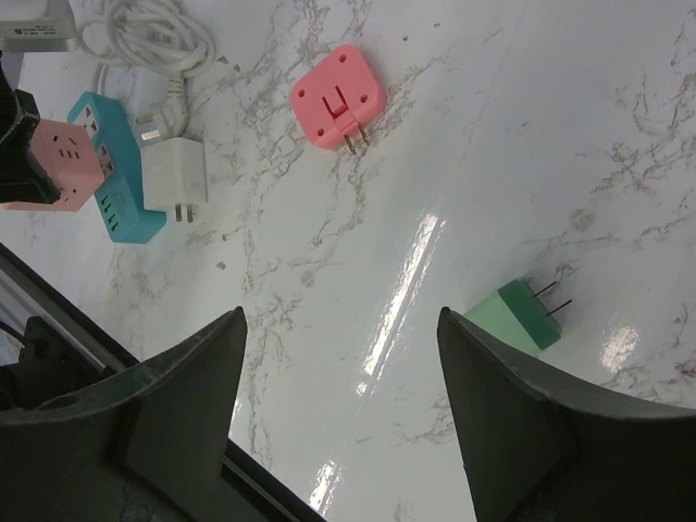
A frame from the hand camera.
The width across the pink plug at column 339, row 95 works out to six centimetres.
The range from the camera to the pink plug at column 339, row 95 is thirty-one centimetres.
